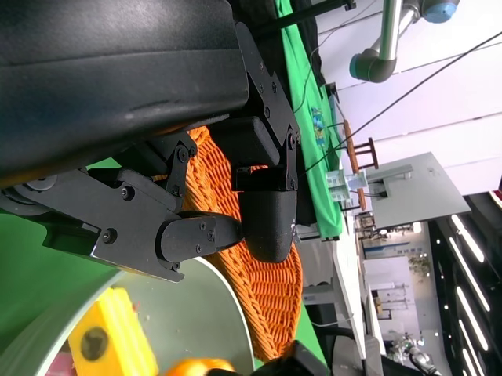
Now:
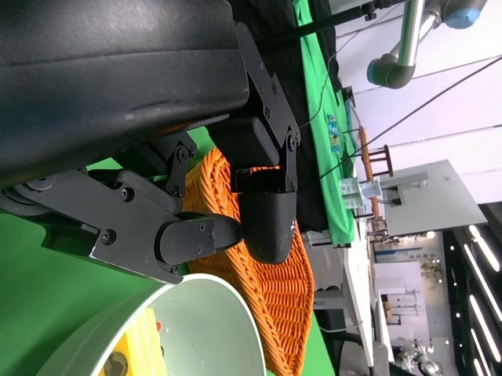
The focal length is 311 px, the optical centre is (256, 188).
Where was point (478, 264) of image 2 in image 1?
[464, 256]
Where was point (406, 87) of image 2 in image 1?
[387, 81]
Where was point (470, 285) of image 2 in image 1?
[456, 277]
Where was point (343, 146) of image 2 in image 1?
[329, 139]
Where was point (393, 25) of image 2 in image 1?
[373, 21]
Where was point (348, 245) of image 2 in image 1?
[336, 238]
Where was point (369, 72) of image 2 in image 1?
[352, 67]
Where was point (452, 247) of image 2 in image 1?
[438, 241]
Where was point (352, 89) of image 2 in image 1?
[336, 85]
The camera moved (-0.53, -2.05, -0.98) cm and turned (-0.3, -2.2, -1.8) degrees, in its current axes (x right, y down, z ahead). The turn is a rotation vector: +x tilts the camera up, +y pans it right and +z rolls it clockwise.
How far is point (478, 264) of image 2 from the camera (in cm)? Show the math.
Match in image 1: (464, 256)
Lens distortion: small
Without the rotation = (464, 256) rotated by (0.3, 2.2, 1.8) degrees = (479, 263)
Shift in x = 479 - 478 = 1 px, too small to triangulate
Estimated depth ≈ 450.9 cm
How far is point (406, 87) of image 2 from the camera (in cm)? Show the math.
Match in image 1: (387, 81)
Lens distortion: small
Without the rotation = (387, 81) rotated by (0.3, 2.2, 1.8) degrees = (405, 82)
Shift in y = 82 - 87 = -5 px, too small to triangulate
Estimated depth ≈ 171.7 cm
